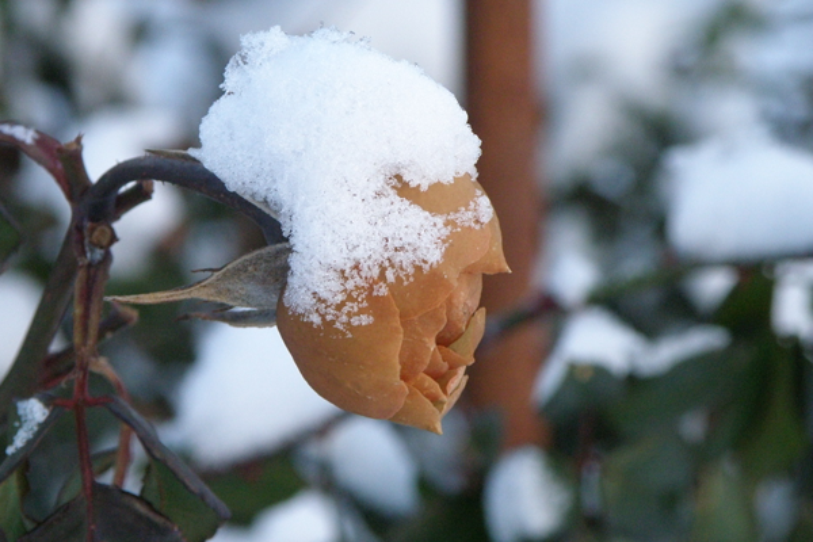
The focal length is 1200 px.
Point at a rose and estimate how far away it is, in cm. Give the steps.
Pixel: (407, 324)
Edges: (344, 408), (488, 205)
Apparent size = sqrt((488 - 344)**2 + (408 - 205)**2) = 249 px
Physical size ~ 4.8 cm
Distance = focal length * physical size / apparent size = 1200 * 4.8 / 249 = 23.1 cm
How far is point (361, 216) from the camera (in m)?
0.23
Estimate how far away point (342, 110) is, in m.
0.23
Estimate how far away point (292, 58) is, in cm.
24.1
